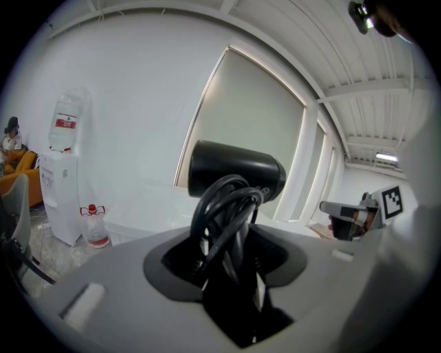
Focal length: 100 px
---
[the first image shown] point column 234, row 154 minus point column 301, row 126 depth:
-121 centimetres
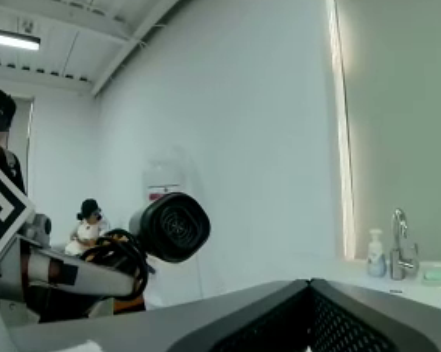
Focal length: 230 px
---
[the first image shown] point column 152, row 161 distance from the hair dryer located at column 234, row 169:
78 centimetres
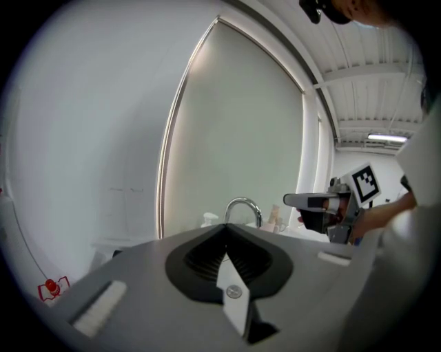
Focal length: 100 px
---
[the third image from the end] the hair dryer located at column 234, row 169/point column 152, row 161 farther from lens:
point column 152, row 161
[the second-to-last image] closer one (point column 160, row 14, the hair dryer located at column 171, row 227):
the hair dryer located at column 171, row 227
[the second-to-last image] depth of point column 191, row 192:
157 centimetres
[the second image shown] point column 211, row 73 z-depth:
146 centimetres
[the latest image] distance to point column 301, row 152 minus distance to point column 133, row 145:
88 centimetres
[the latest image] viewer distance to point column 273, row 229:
52 centimetres
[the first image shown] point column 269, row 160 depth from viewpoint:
12 centimetres
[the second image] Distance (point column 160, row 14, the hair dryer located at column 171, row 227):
235 centimetres
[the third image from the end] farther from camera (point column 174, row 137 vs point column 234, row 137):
point column 234, row 137
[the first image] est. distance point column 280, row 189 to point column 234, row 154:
8 centimetres
